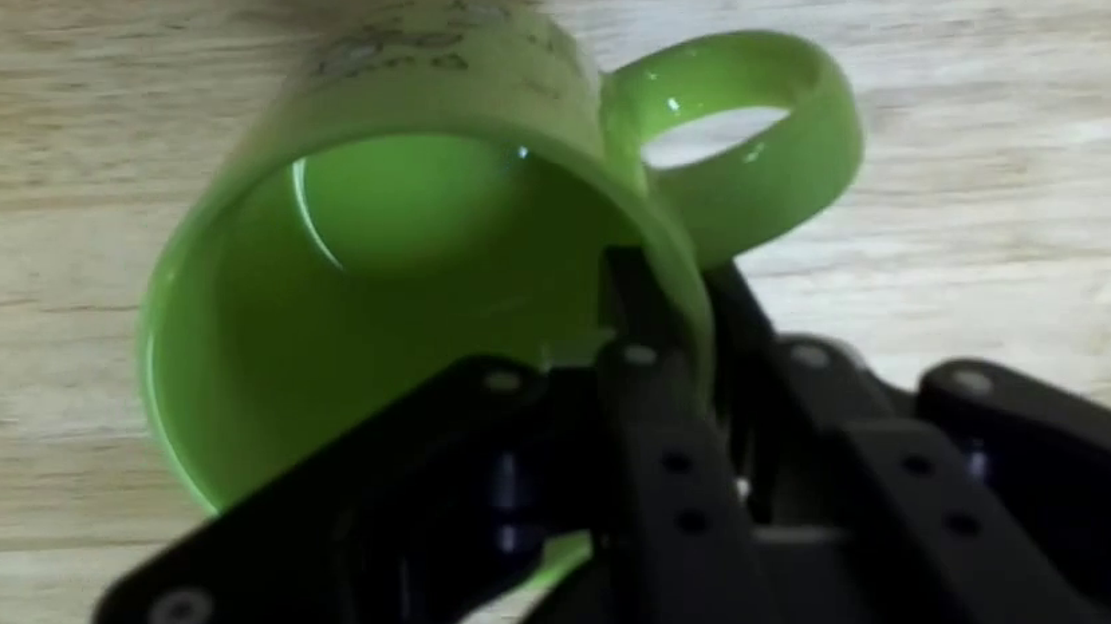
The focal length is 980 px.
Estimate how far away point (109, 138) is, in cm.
30.9
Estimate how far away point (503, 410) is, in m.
0.11
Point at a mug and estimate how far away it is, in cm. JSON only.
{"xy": [433, 184], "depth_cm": 22.5}
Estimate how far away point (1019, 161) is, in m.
0.31
